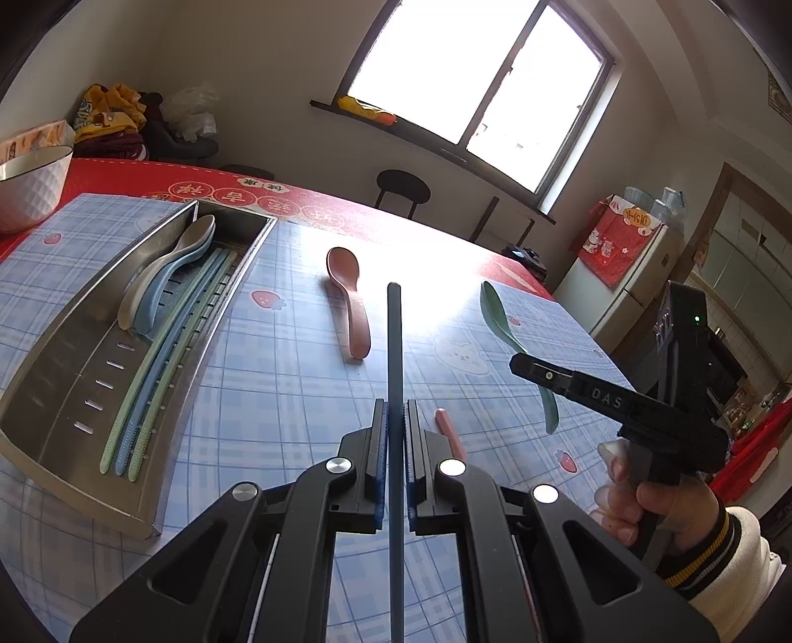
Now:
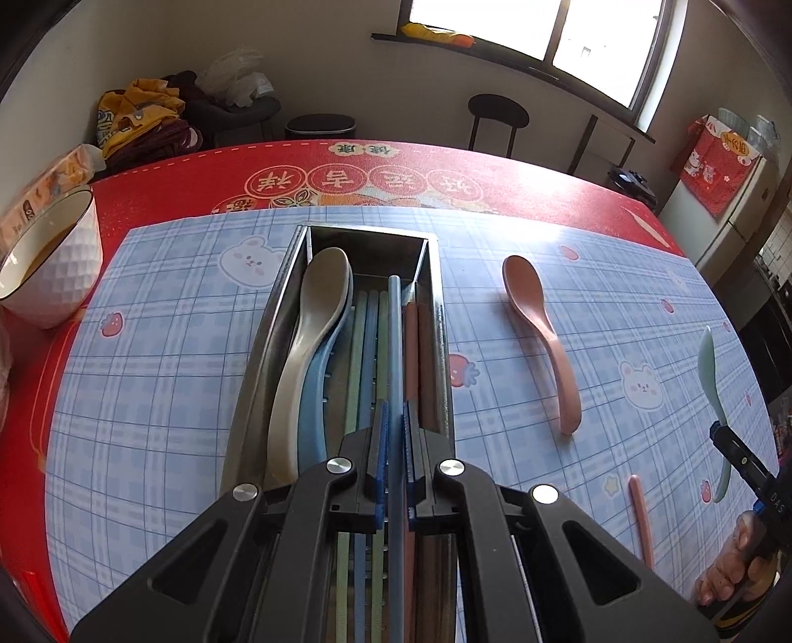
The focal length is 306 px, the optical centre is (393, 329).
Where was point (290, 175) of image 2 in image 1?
[202, 189]
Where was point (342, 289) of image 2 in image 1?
[204, 233]
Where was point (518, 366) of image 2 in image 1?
[321, 310]
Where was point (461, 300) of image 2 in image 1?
[289, 269]
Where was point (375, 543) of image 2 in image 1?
[165, 379]
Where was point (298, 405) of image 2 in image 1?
[151, 277]
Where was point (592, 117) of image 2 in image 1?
[493, 199]
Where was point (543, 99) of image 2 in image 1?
[448, 179]
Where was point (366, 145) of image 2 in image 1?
[266, 183]
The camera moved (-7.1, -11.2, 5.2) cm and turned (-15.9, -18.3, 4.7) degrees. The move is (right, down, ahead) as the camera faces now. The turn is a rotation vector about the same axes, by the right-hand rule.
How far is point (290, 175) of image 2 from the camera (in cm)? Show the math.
Match in image 1: (202, 189)
Lens distortion: too large to triangulate
Depth ≈ 31.2 cm
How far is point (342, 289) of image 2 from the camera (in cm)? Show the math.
Match in image 1: (204, 233)
Lens distortion: too large to triangulate
Depth ≈ 18.0 cm
